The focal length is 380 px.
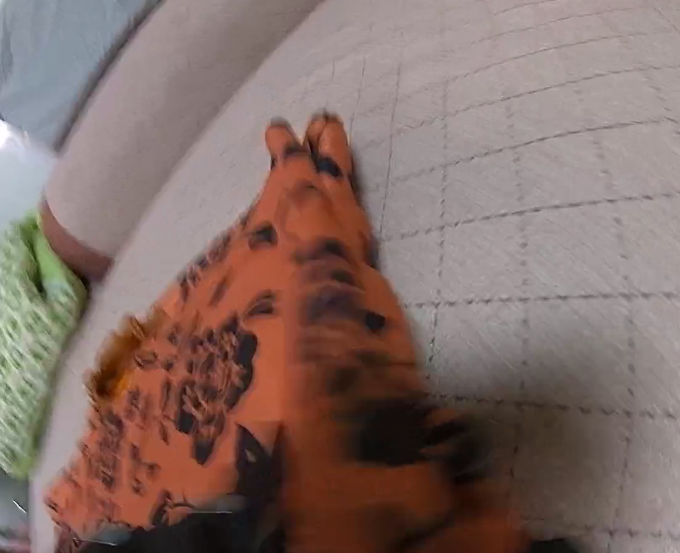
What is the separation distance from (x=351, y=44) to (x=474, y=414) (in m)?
0.335

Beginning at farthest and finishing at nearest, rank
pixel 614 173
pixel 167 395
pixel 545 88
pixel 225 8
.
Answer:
pixel 225 8 > pixel 167 395 > pixel 545 88 > pixel 614 173

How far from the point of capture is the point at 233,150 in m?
0.398

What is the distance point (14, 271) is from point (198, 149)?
1.551ft

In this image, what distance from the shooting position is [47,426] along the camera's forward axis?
592mm

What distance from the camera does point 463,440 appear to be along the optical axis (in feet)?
0.382

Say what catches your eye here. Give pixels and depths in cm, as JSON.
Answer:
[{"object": "quilted bed", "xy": [595, 203], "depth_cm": 12.2}]

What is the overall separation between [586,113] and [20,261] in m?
0.893

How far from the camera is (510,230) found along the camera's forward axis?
0.142 metres

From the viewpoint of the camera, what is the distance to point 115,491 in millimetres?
218

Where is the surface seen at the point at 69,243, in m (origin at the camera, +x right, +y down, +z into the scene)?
(-0.521, -0.081, 0.605)

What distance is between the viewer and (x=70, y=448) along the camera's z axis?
430mm

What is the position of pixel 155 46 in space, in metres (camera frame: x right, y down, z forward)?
(-0.287, -0.382, 0.484)

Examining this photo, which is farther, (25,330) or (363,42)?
(25,330)

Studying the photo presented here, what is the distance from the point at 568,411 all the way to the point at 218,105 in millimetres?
607

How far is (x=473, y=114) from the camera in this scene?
0.590 feet

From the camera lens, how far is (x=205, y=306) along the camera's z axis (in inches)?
8.60

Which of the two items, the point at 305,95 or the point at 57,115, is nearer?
the point at 305,95
